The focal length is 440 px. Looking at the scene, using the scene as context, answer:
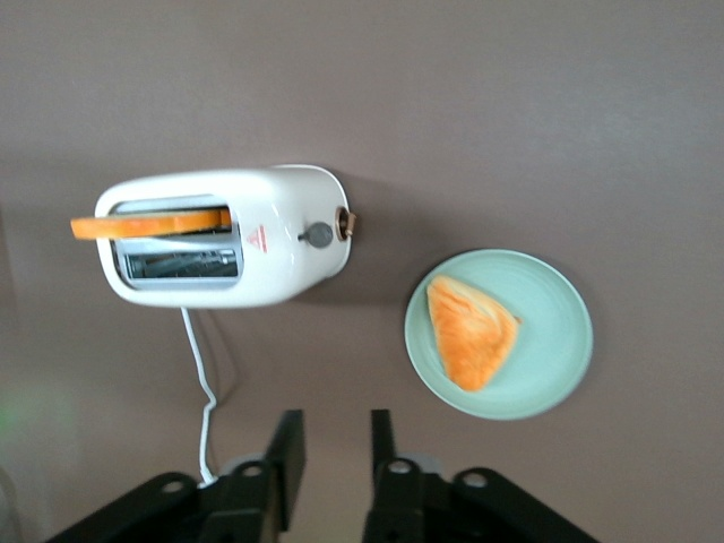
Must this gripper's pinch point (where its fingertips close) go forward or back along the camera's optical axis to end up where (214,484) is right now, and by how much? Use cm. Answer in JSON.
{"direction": "back", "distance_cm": 4.6}

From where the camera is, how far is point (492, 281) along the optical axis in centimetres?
48.6

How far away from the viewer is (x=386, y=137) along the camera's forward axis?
0.493m

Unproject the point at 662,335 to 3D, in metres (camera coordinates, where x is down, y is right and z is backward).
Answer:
(0.066, 0.311, -0.455)

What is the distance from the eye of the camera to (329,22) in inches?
19.00

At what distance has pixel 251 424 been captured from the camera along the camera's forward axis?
63.6 cm

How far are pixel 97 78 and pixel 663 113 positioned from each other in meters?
0.679

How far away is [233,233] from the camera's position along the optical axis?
0.393 m

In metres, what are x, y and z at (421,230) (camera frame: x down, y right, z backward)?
(-0.049, 0.063, -0.504)

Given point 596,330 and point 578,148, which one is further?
point 596,330

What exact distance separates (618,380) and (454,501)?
462mm

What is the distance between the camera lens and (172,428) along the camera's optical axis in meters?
0.682

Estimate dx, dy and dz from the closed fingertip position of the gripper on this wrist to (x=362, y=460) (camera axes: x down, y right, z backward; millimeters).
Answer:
(205, 4, -440)

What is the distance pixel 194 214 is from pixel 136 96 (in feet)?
1.003

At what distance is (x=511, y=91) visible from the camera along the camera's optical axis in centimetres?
44.6

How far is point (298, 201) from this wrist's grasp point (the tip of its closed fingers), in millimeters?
272

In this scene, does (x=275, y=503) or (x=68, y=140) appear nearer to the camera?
(x=275, y=503)

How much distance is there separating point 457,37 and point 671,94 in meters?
0.212

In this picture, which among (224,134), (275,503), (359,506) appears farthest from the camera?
(359,506)

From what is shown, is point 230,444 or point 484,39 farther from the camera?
point 230,444

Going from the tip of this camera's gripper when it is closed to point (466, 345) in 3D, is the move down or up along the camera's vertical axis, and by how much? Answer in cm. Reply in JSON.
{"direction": "down", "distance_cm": 2.5}

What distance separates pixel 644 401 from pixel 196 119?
2.059 feet

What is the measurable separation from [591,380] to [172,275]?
0.465 metres

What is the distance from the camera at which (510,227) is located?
47.5 centimetres

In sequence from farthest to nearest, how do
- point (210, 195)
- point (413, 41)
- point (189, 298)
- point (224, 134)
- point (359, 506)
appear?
point (359, 506) > point (224, 134) > point (413, 41) > point (189, 298) > point (210, 195)

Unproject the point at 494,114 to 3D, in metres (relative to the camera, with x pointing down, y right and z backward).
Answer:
(-0.166, 0.134, -0.456)

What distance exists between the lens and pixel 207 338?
0.625 metres
